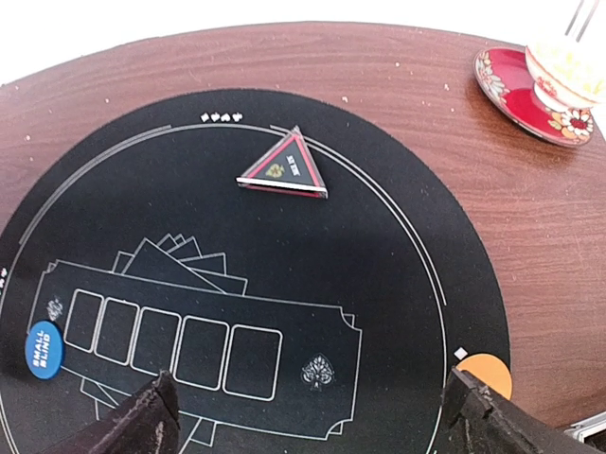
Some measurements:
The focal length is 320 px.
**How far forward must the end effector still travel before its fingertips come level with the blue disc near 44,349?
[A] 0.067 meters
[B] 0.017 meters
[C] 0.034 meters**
A

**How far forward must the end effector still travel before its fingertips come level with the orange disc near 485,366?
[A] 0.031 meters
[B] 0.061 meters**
B

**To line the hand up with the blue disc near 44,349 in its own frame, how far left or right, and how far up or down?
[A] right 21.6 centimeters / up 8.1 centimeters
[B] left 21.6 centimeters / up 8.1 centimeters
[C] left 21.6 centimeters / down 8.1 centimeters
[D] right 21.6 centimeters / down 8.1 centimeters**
C

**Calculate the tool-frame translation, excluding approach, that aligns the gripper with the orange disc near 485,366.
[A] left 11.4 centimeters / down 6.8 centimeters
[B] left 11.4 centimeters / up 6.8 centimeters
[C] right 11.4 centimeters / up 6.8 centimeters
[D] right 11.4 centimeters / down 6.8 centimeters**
D

